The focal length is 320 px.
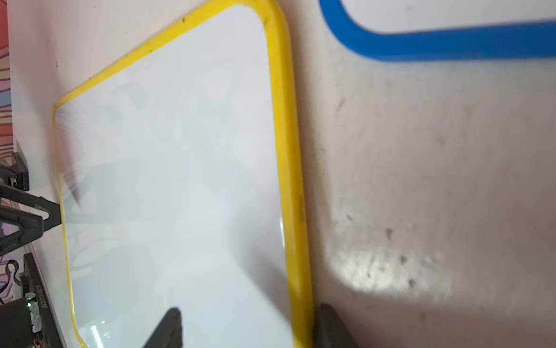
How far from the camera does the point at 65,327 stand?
36.6 cm

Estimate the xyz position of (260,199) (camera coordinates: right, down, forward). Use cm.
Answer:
(-0.7, 0.8, 11.8)

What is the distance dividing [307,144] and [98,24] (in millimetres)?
185

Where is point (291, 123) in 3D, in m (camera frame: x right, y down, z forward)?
(0.004, -0.015, 0.100)

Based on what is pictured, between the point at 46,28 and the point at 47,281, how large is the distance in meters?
0.306

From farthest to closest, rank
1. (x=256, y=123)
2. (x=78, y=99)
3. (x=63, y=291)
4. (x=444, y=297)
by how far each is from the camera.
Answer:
(x=63, y=291)
(x=78, y=99)
(x=256, y=123)
(x=444, y=297)

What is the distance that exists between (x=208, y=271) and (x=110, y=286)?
13.9 centimetres

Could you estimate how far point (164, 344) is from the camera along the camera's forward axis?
0.258ft

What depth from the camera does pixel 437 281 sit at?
84mm

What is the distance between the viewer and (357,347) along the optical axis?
0.267 ft

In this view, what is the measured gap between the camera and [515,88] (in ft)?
0.211

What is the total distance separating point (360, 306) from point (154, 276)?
0.129 meters

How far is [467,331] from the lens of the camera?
81 millimetres

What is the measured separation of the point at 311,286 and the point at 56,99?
1.027 ft

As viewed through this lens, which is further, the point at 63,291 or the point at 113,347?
the point at 63,291

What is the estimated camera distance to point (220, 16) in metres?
0.115

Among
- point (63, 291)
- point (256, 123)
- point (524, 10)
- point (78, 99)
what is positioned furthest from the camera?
point (63, 291)

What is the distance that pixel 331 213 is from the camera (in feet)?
0.330

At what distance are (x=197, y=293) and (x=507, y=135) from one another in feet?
0.450

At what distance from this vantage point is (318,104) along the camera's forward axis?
0.095 meters

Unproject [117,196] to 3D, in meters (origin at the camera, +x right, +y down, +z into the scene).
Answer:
(-0.108, 0.013, 0.209)

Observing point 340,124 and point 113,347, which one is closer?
point 340,124

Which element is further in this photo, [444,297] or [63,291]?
[63,291]
